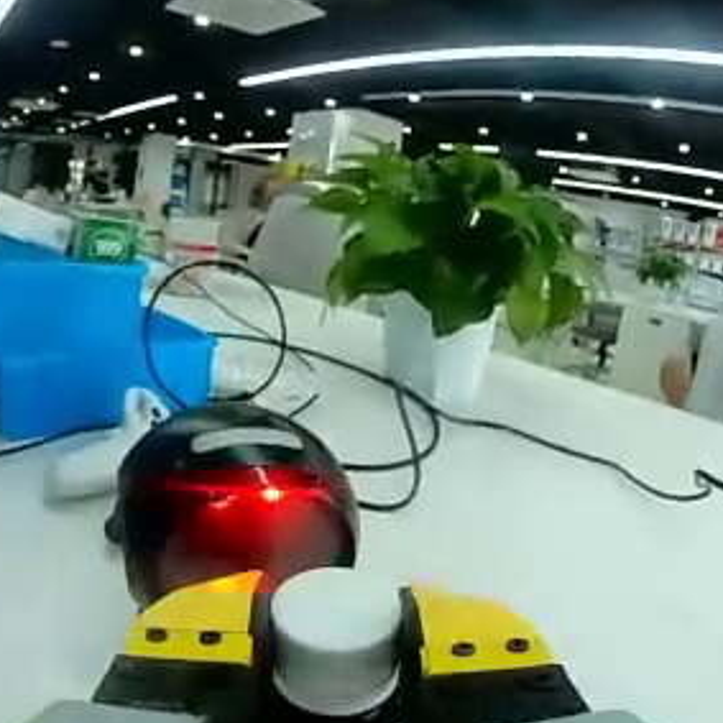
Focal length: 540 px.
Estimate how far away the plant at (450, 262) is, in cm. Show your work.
Physical span ≈ 21.0 cm
Endpoints: (446, 336), (457, 150)
Span in the image = √((457 − 446)² + (336 − 150)²) = 186 px
Distance from the camera = focal length × physical span ÷ span in the image = 540 × 21.0 ÷ 186 = 61.0 cm
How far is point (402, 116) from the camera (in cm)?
513.7
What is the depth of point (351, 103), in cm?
497.2
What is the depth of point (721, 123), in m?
3.974
